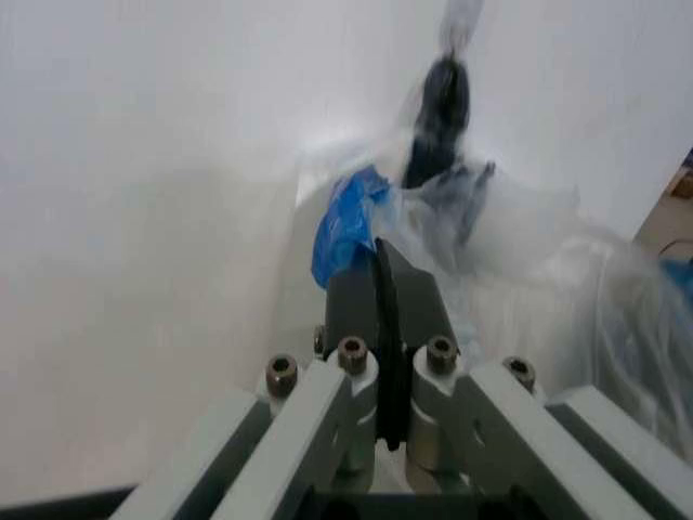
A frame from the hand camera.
point (260, 62) z-depth: 13 inches
point (386, 105) or point (103, 415) farther away: point (103, 415)
lens-to-point (499, 30) distance: 15 inches
point (94, 220) depth from viewpoint: 14 inches
